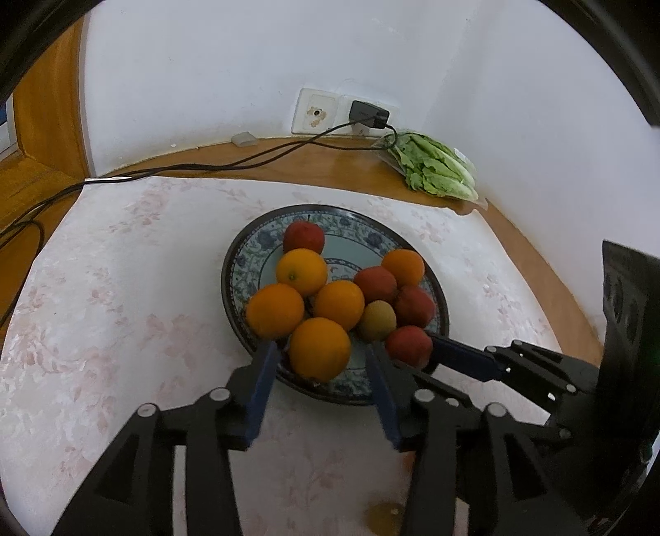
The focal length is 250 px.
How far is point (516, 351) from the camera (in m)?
0.126
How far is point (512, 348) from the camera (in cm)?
12.9
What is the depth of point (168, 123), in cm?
24.7
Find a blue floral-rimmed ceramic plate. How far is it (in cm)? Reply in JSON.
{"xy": [356, 240], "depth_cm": 23.0}
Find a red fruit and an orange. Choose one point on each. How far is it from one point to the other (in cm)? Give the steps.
Red fruit: pixel (305, 235), depth ≈ 18.0 cm
Orange: pixel (319, 345), depth ≈ 12.5 cm
Difference in the image plane ≈ 6.6 cm
Depth difference = 18.0 − 12.5 = 5.5 cm
Total distance = √(difference in the image plane² + depth difference²) = √(6.6² + 5.5²) = 8.6 cm
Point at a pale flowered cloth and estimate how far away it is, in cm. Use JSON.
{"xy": [120, 323], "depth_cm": 12.9}
